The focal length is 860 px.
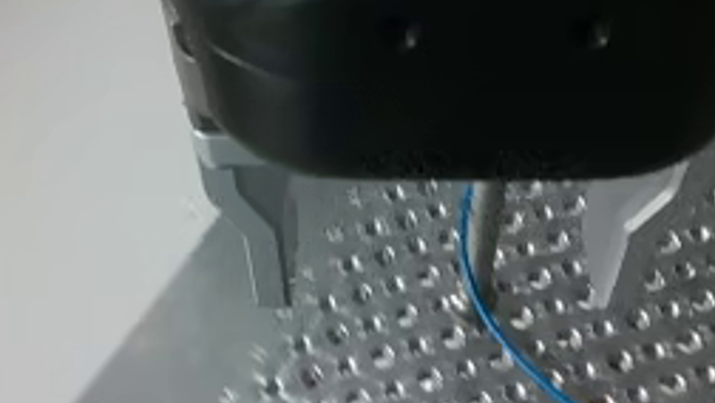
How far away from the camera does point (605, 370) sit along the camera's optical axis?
0.32m

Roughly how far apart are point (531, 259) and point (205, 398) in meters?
0.14

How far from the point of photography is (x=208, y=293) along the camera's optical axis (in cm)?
34.4

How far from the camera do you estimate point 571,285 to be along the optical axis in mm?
341

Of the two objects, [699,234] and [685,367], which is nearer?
[685,367]

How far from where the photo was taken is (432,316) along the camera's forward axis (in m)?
0.33

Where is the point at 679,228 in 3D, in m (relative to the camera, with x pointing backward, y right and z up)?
(-0.355, 0.134, -0.011)

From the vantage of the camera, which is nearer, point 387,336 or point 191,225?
point 387,336

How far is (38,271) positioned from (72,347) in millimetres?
40

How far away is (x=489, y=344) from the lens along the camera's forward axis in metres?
0.33

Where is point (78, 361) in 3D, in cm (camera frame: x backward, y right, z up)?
(-32.9, -10.6, -6.1)

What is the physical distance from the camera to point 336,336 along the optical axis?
332 mm

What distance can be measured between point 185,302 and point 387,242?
0.277ft

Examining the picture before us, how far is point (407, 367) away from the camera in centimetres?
32.2

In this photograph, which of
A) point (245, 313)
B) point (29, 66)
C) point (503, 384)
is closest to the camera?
point (503, 384)

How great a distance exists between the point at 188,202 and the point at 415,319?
0.364 ft

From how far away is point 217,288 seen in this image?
34.5 centimetres

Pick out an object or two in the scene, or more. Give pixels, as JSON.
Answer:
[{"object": "cable", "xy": [563, 398]}]
